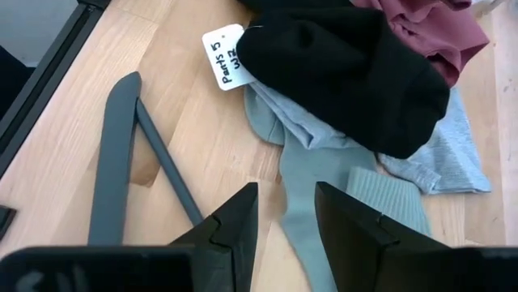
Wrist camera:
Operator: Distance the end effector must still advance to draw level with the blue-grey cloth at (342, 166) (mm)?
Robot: 110
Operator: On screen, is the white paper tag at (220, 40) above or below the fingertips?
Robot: above
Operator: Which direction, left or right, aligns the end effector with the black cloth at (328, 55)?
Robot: right
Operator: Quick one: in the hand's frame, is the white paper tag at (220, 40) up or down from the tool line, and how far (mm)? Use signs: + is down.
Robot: -63
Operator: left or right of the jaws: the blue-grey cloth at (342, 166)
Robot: right
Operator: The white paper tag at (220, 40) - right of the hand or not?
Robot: no
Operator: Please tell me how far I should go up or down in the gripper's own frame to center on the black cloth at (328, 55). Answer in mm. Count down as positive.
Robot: -52
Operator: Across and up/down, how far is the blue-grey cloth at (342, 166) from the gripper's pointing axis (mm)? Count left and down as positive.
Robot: (-61, 39)
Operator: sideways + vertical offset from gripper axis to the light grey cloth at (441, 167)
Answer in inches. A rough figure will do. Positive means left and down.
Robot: (-6, 2)
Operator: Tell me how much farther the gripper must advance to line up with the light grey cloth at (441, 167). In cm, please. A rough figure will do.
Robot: 12
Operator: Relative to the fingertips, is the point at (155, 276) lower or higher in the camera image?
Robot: lower
